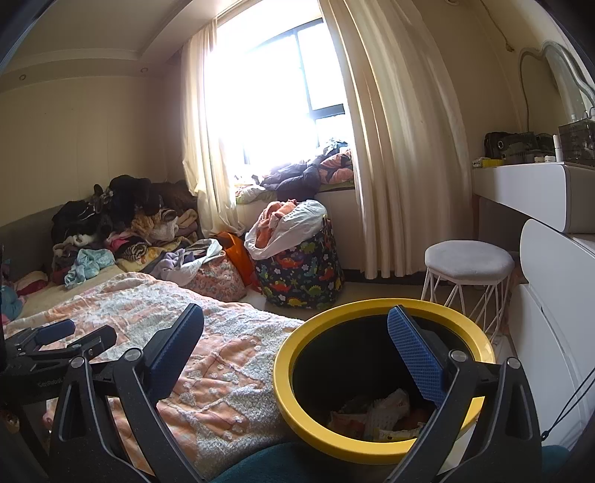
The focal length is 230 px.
Query: Figure out the depth difference between the point at (x=431, y=197) and the closer white stool at (x=469, y=268)
Result: ~528 mm.
Query: From the camera, how far is the point at (x=303, y=291)?
Result: ~1240 mm.
Query: How far do you reckon the point at (x=431, y=197) is from the white stool at (x=469, y=268)?
Result: ~657 mm.
Query: How far back from the lens is the point at (x=452, y=218)?
Result: ~994 mm.
Query: Which has more distance from the camera: the point at (x=136, y=185) or the point at (x=364, y=164)?
Result: The point at (x=136, y=185).
